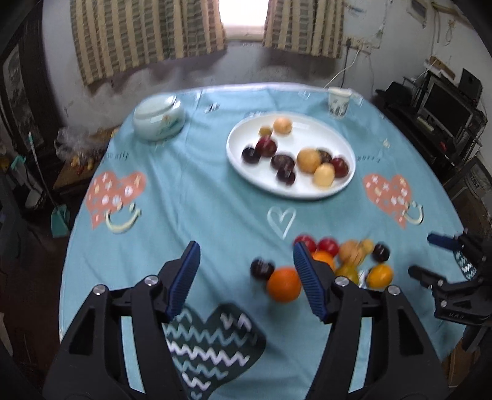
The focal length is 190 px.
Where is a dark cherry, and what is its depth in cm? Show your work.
Pixel: (251, 156)
Edges: (242, 151), (259, 159)
Size in pixels = sqrt((259 - 242)^2 + (159 - 151)^2) = 19 px
Real size ≈ 3.4 cm
Distance = focal length * real size / size in pixels = 190 * 3.4 / 19 = 34.0 cm
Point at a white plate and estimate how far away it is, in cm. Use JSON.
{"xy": [310, 132], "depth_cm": 41.0}
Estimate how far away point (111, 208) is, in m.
0.284
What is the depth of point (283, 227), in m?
0.274
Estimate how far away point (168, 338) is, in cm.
16.9
